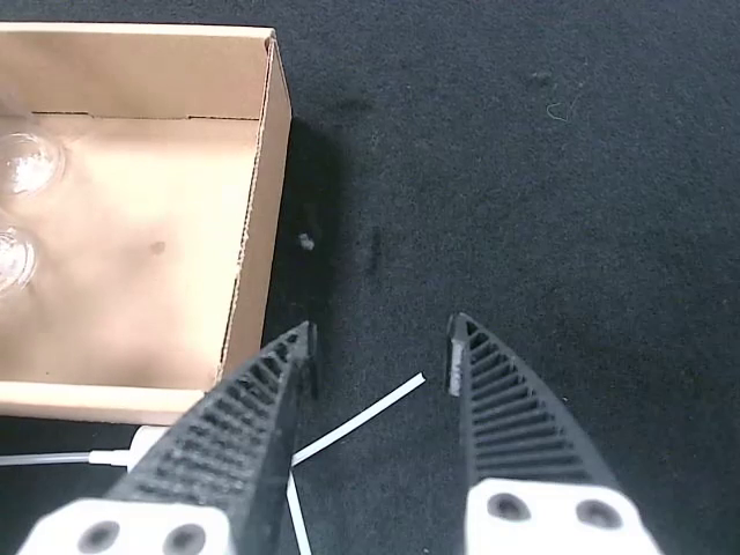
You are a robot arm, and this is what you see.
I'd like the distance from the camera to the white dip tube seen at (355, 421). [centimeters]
19.8 centimetres

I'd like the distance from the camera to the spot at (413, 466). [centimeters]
19.1 centimetres

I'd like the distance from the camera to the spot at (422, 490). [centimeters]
18.8 centimetres

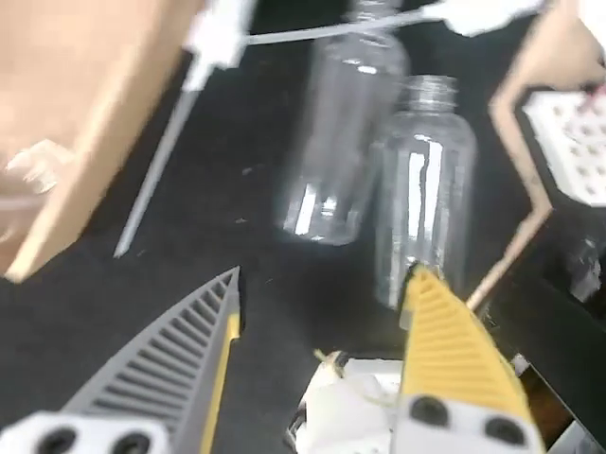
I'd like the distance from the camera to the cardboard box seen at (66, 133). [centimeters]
24.2 centimetres

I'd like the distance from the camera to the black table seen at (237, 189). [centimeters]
24.6 centimetres

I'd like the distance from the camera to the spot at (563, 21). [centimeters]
21.4 centimetres

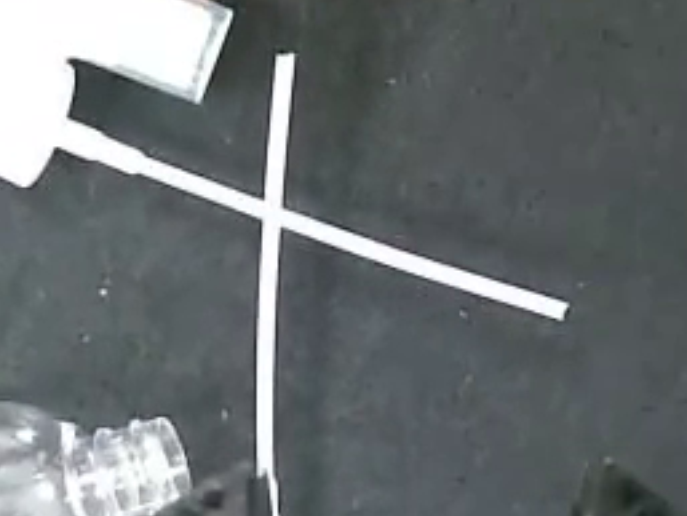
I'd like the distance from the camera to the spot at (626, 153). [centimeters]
23.3 centimetres

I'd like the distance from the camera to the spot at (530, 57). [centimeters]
23.0 centimetres

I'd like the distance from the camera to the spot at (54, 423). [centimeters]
24.2 centimetres

